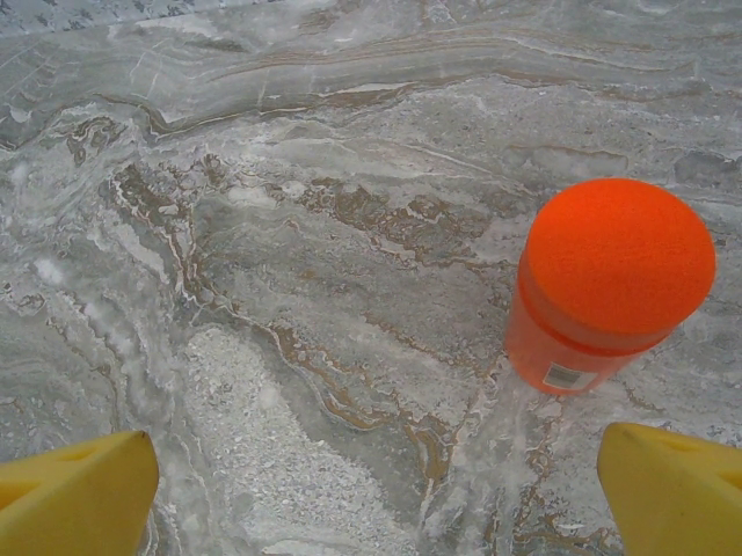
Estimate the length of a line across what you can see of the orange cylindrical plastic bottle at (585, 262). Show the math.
Real span ≈ 5.1 cm
Edge pixels: (545, 205), (646, 348)
Apparent span = √((646 - 545)² + (348 - 205)²) = 175 px
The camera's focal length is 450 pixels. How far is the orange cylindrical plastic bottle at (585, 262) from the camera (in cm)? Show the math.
Depth = focal length × real span / apparent span = 450 × 5.1 / 175 = 13.1 cm
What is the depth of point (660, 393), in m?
0.21
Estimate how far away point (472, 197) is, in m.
0.27
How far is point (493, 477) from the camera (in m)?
0.21
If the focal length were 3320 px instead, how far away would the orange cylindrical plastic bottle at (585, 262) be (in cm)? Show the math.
Depth = focal length × real span / apparent span = 3320 × 5.1 / 175 = 96.8 cm
